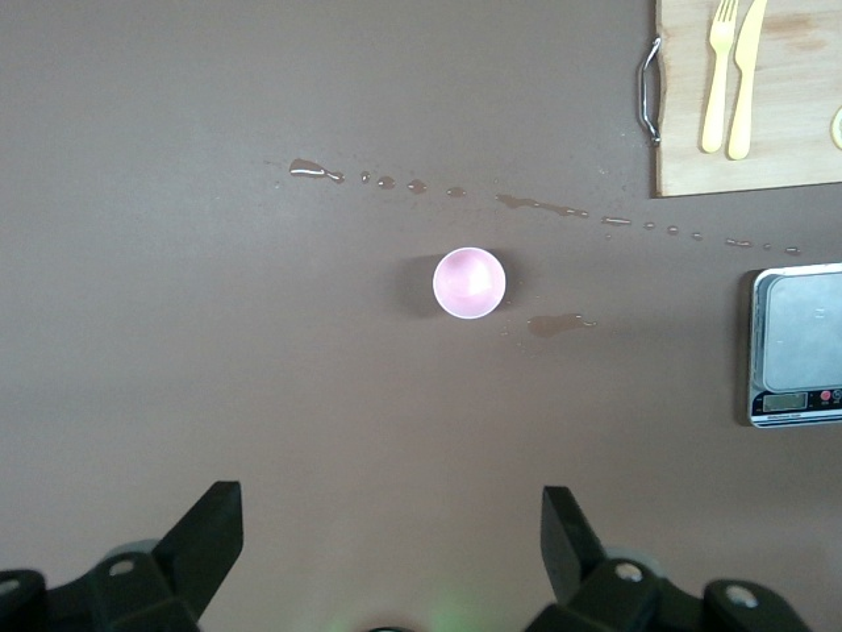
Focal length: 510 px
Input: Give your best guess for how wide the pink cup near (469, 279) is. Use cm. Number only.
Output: 8.3
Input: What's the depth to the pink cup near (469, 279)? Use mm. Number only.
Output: 613
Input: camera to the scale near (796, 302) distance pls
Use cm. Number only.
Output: 59.4
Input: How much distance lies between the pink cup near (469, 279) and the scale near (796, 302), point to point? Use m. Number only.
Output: 0.386
